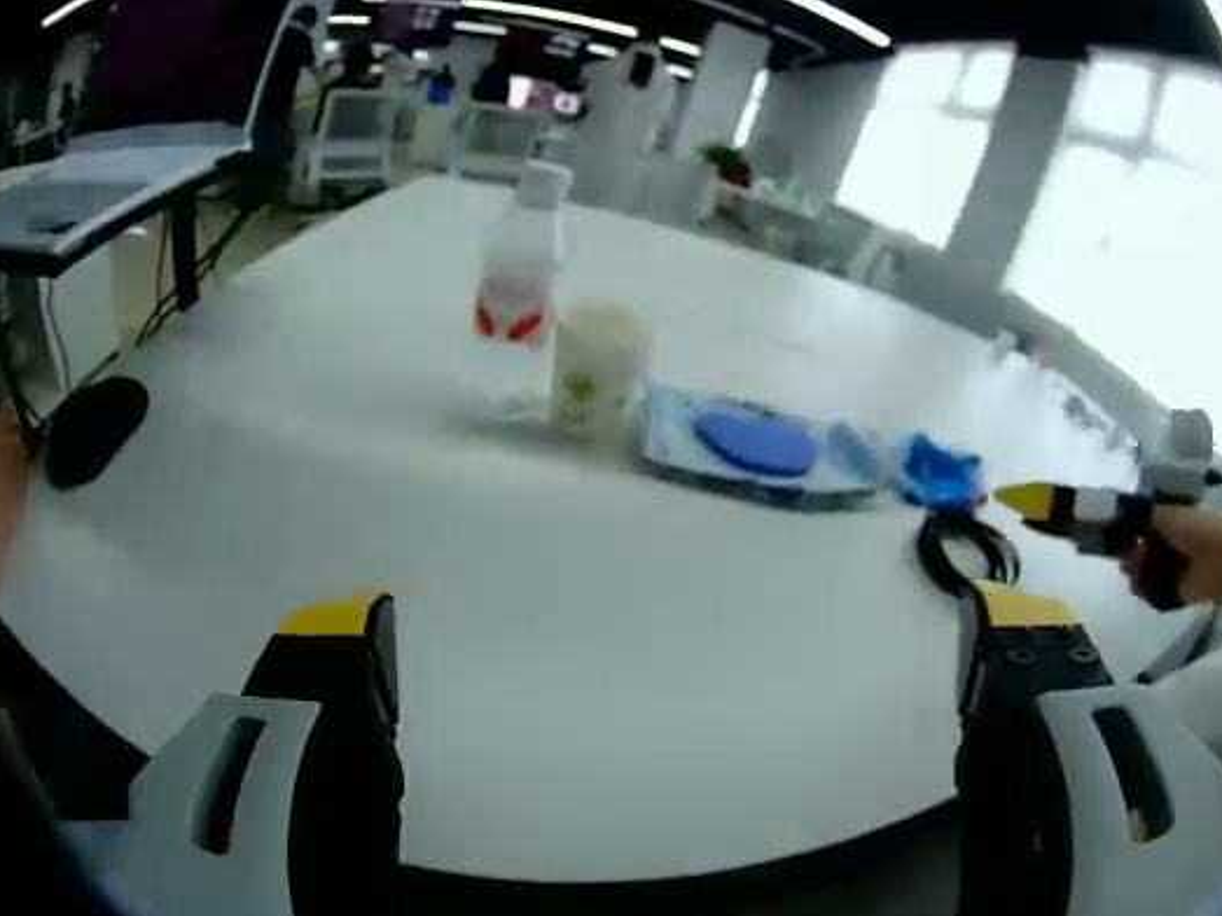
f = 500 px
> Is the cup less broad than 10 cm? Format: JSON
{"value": true}
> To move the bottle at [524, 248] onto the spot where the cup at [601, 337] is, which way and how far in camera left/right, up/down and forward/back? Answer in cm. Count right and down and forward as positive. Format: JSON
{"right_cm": 4.2, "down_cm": 5.0, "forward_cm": 5.7}
